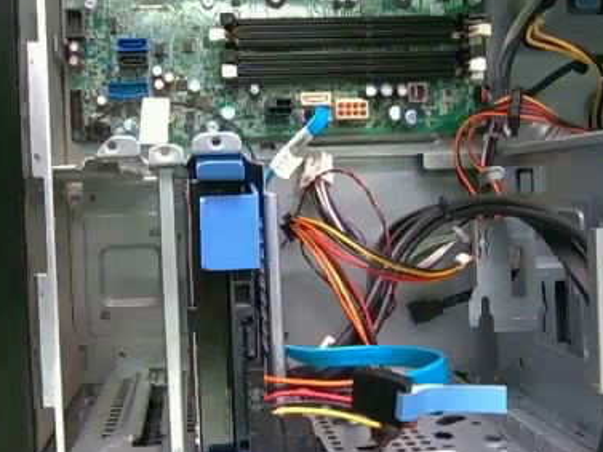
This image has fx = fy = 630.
Question: Please tell me the depth of the disk located at (231,289) as seen from the camera. I need it in centimetres. Roughly is fine.
Answer: 23 centimetres

Question: Report the depth value at the surface at (189,181). I need it in centimetres. Roughly is fine.
Answer: 22 centimetres

Question: Camera-to-surface at (347,158) range (centimetres)? Roughly is fine.
Answer: 38 centimetres

Question: how about the surface at (266,406), is it farther than 10 centimetres from the camera
Answer: yes

Question: Let me know the depth of the surface at (21,369). I need it in centimetres. Roughly is fine.
Answer: 19 centimetres

Question: What's the as-the-crow-flies distance from the disk located at (231,289) to the surface at (103,26) (centimetres)? Roughly is fine.
Answer: 20 centimetres

